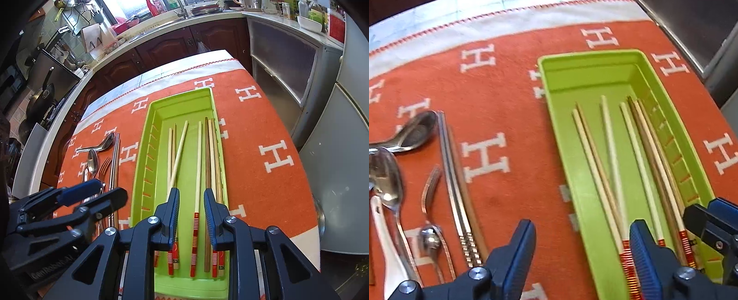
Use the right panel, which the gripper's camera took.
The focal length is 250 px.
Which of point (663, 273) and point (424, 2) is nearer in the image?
point (663, 273)

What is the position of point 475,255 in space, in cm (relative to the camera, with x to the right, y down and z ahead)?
(-7.0, 9.0, 19.6)

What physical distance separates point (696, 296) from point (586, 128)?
210mm

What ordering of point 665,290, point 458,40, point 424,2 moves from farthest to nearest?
point 424,2 > point 458,40 > point 665,290

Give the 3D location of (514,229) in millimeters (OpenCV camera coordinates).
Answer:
(-36, 69, 212)

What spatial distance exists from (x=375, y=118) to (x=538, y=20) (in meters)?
0.28

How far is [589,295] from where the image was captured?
184mm

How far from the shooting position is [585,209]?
8.61 inches

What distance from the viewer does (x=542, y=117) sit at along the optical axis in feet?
0.88

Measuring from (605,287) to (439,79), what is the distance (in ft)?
1.00

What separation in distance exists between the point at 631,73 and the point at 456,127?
21.0 centimetres

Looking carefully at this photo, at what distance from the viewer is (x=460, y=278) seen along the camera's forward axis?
0.08 metres

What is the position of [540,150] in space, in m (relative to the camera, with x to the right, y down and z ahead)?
(-0.013, 0.000, 0.249)

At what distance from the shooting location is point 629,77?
28.3 cm

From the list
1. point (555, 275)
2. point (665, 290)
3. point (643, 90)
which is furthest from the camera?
point (643, 90)

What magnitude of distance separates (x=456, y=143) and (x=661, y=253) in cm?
22.6

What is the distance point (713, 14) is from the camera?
20.09 inches

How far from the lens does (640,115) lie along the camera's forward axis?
0.858 ft

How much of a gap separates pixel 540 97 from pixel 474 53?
0.13m

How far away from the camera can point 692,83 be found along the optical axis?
300 millimetres

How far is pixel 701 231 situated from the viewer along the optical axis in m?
0.13

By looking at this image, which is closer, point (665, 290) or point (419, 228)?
point (665, 290)
